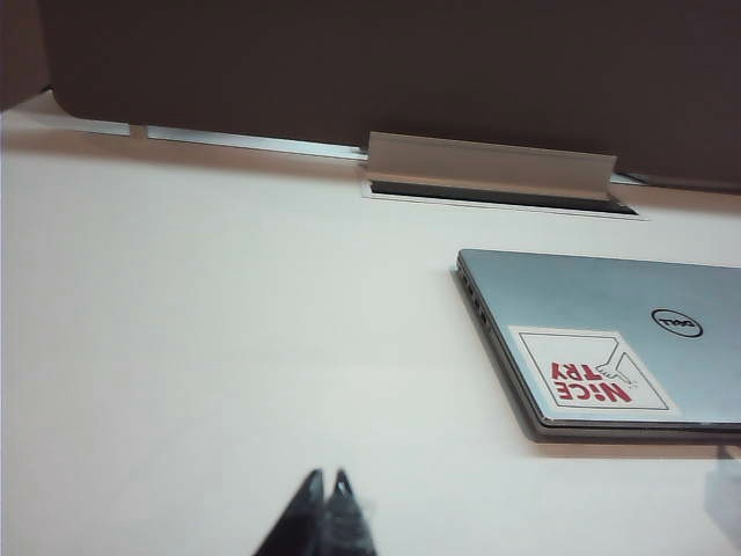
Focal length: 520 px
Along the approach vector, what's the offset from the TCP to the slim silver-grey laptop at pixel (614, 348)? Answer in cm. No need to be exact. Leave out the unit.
26
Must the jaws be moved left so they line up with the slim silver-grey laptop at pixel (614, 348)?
no
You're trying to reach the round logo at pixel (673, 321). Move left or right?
right
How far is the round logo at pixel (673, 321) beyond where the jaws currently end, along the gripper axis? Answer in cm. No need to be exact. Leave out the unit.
31
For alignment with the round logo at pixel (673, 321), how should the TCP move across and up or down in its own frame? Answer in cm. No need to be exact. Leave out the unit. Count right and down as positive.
25, 16
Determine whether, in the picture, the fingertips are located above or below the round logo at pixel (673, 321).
below
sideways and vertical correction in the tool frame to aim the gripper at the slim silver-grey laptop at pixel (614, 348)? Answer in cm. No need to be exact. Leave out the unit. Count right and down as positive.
18, 16
